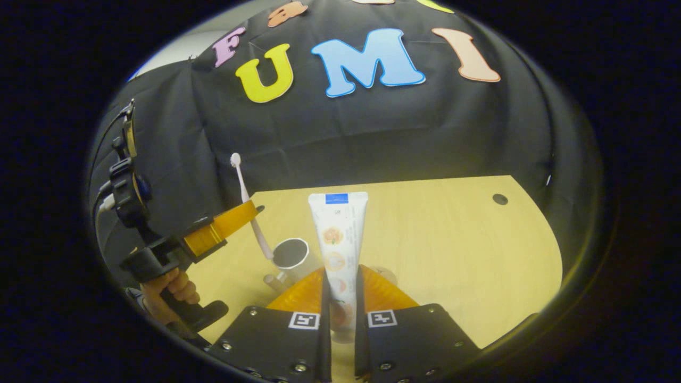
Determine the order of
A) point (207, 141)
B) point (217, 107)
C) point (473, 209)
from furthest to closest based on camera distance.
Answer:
point (207, 141) → point (217, 107) → point (473, 209)

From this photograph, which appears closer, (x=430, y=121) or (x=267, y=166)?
(x=430, y=121)

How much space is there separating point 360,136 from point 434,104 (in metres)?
0.300

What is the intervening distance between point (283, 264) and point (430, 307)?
27.6cm

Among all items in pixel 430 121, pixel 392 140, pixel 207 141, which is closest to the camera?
pixel 430 121

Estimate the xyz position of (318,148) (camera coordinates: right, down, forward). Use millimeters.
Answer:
(-92, -215, 655)

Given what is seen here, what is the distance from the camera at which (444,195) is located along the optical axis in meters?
0.444

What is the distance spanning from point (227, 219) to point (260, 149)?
0.677m

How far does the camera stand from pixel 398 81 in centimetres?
41.6

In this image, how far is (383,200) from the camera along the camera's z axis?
503mm

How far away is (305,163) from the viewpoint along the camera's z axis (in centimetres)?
71.1

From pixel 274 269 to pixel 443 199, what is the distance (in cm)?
49.4

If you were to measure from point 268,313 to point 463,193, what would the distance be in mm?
545

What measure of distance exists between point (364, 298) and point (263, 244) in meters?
0.170

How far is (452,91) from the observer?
36.3 centimetres

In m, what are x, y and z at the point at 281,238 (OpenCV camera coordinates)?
(-0.170, 0.134, 0.450)

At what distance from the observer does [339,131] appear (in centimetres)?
59.2

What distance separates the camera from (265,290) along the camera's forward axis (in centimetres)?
29.1

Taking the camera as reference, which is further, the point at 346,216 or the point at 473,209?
the point at 473,209

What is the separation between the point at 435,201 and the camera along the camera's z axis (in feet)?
1.428

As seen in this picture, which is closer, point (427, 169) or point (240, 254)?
point (240, 254)

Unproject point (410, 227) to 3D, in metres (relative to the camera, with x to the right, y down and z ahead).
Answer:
(0.164, 0.085, 0.379)

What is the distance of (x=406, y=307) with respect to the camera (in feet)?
0.241
